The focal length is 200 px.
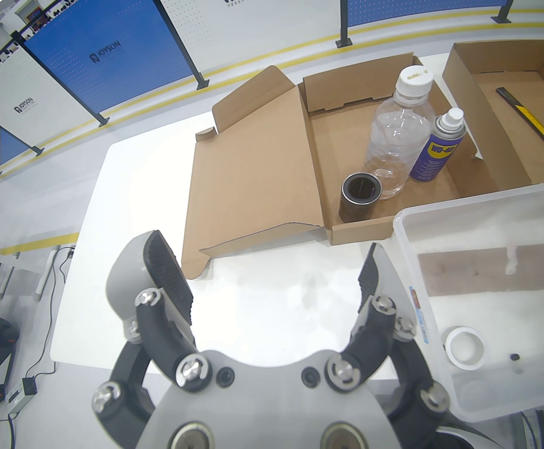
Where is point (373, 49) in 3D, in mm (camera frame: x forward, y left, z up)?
(1719, -953, 1662)

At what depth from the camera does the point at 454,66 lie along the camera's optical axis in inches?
13.25

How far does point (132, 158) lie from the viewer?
0.557 metres

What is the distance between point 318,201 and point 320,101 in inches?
10.18

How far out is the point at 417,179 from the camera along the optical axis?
31.8 cm

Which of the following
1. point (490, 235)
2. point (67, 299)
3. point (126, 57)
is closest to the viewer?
point (490, 235)

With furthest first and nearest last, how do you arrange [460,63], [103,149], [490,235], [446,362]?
1. [103,149]
2. [460,63]
3. [490,235]
4. [446,362]

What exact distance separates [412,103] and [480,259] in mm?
231

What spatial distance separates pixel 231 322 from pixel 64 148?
3.873 meters

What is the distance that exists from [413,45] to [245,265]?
2465 mm

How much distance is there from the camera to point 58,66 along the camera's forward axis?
1943 mm

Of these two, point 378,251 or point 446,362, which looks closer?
point 378,251

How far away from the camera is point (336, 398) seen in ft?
0.177

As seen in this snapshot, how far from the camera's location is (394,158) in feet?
0.775

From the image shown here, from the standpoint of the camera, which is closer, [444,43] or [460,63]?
[460,63]

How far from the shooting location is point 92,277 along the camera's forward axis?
437mm

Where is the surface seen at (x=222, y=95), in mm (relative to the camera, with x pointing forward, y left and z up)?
(2043, 469, 1419)

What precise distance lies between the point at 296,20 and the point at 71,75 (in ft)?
8.166

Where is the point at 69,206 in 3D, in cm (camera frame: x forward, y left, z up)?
(200.8, 206.8, 28.3)

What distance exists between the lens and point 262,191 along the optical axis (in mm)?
342

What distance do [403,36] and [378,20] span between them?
0.907 ft

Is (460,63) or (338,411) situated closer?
(338,411)

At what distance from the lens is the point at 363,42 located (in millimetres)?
1773
